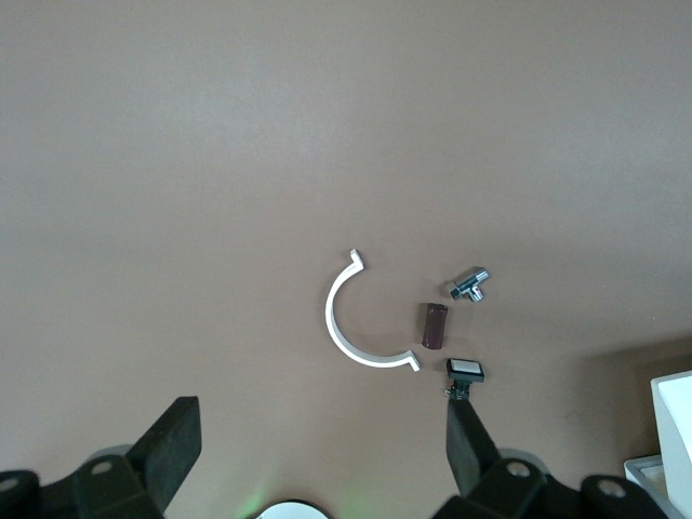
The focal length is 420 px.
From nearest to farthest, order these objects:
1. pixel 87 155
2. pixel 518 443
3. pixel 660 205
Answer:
pixel 660 205
pixel 87 155
pixel 518 443

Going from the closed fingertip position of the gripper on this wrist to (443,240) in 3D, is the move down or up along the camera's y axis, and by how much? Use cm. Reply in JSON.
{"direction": "up", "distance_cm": 9.6}

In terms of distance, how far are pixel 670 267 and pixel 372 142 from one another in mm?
447

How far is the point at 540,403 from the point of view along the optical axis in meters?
0.634

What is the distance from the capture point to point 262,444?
69.2cm

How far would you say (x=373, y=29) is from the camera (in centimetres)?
54.3

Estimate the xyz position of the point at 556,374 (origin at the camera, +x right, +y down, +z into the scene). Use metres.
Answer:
(0.309, 0.165, 0.623)

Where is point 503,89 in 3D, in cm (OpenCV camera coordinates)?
(20.1, -22.9, 54.4)

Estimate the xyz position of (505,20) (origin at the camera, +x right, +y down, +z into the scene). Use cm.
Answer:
(19.8, -31.0, 52.7)

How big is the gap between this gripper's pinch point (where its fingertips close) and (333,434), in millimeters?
554

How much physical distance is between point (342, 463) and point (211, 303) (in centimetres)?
33.7

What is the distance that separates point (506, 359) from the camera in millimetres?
624

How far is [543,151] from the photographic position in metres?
0.557

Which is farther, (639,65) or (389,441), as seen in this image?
(389,441)

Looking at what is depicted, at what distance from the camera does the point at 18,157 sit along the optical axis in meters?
0.620

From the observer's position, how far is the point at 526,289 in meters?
0.599

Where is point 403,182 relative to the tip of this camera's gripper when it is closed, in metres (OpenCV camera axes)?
(0.086, -0.176, 0.417)

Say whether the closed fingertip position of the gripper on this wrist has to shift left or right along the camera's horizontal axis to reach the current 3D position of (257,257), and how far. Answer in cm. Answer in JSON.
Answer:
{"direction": "left", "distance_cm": 12.6}

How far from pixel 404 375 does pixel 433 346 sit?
0.073 m

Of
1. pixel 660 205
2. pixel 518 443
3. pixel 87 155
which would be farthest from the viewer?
pixel 518 443

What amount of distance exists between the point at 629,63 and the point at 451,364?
1.510 ft

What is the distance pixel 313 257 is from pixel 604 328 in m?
0.435

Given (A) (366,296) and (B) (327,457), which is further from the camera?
(B) (327,457)

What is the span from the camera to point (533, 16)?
52.3 cm

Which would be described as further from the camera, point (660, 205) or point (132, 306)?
point (132, 306)

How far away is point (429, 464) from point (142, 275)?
54.5 centimetres

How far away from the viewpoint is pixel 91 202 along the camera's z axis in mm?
626
